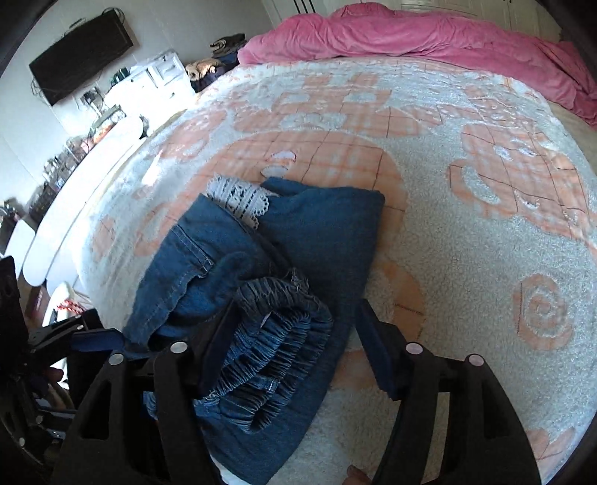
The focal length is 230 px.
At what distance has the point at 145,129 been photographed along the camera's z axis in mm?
1095

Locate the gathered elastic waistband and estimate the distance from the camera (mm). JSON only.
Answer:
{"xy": [276, 335], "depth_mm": 112}

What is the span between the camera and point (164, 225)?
0.266m

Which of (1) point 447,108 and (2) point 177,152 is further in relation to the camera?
(2) point 177,152

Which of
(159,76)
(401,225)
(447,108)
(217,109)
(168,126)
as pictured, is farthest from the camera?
(159,76)

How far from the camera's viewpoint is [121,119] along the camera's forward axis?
94.6 cm

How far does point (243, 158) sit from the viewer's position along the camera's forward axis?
293 mm

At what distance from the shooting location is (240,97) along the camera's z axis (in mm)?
471

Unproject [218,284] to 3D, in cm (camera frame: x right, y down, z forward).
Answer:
(-4.9, 2.4, 13.7)

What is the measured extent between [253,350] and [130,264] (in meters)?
0.251

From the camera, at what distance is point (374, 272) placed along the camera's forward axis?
155 mm

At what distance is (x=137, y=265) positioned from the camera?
24.5cm

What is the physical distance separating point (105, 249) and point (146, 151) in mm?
313

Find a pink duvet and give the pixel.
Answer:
(410, 37)

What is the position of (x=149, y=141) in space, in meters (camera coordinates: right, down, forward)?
(-0.437, -0.306, 0.525)

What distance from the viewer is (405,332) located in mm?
125

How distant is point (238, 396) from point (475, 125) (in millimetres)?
377

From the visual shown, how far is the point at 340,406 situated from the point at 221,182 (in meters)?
0.206

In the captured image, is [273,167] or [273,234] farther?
[273,167]
